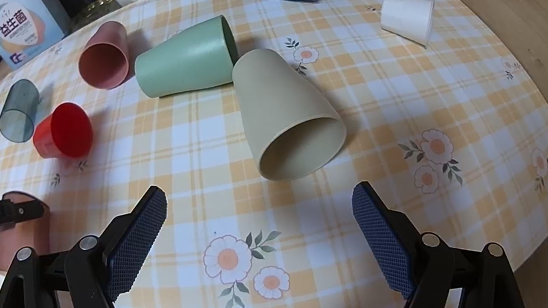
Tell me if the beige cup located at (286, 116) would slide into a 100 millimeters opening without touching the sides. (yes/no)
yes

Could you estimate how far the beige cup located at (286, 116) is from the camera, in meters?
0.164 meters, roughly.

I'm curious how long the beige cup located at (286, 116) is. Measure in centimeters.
I'd guess 11.8 centimeters.

